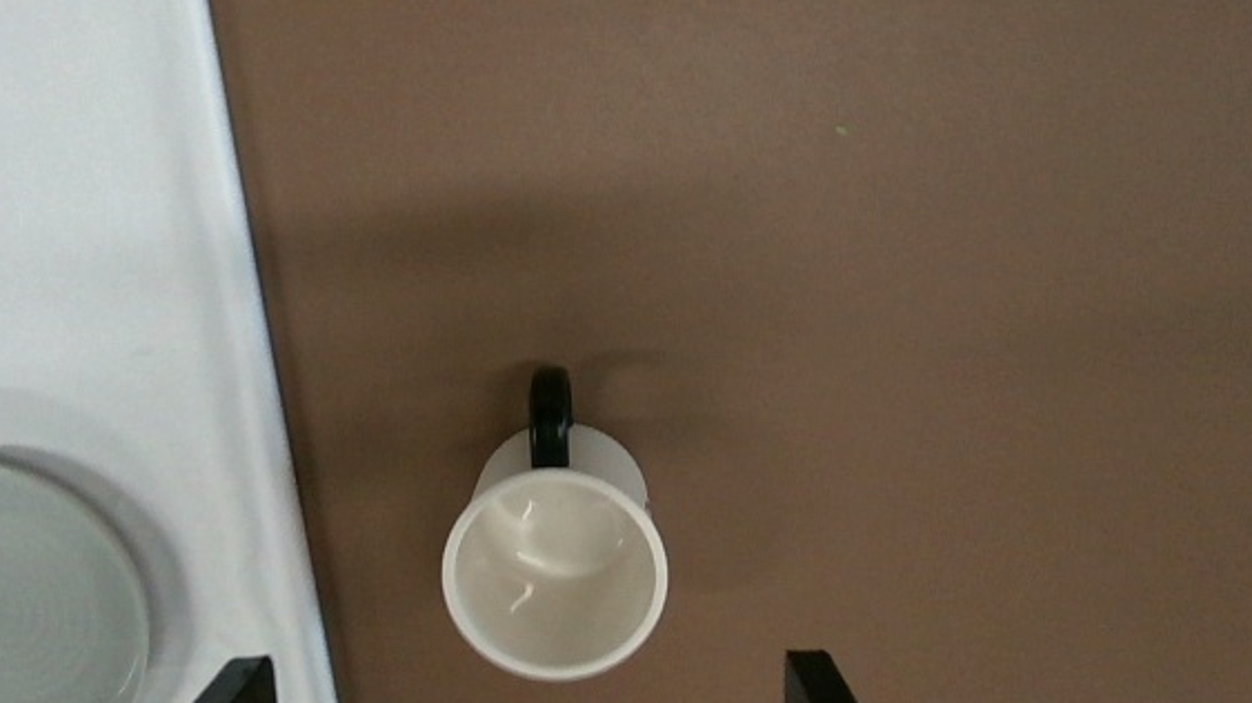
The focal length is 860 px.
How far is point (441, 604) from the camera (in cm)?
46.1
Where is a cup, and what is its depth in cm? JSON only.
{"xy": [554, 557], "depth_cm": 45.2}
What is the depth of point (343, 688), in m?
0.474
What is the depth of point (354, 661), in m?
0.470
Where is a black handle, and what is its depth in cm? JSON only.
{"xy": [550, 394], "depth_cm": 40.6}
